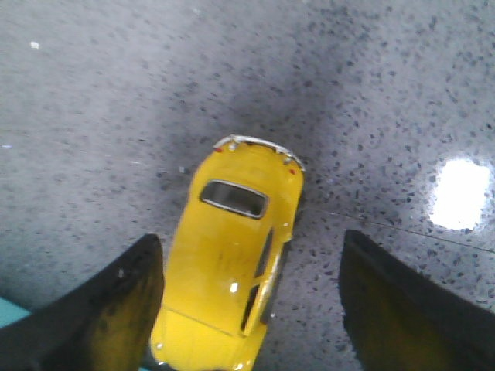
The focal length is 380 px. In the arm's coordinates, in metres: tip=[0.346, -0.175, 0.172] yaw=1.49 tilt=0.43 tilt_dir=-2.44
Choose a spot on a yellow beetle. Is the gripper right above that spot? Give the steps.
Yellow beetle: at (222, 268)
Where the gripper would land: (267, 256)
Gap right in the image ≈ -0.016 m
Gap up in the image ≈ -0.005 m
Image right, in the arm's axes = (cos(yaw), sin(yaw)) = (cos(1.49), sin(1.49)) = (0.081, 0.997)
Image up, in the arm's axes = (-sin(yaw), cos(yaw)) = (-0.997, 0.081)
Move = gap right × image right + gap up × image up = -0.016 × (0.081, 0.997) + (-0.005) × (-0.997, 0.081) = (0.004, -0.016) m
Target = tip + move = (0.346, -0.175) + (0.004, -0.016) = (0.350, -0.191) m
Distance to move = √(0.004² + (-0.016)²) = 0.016 m
Lined up (within 0.02 m)? 0.016 < 0.02, so yes
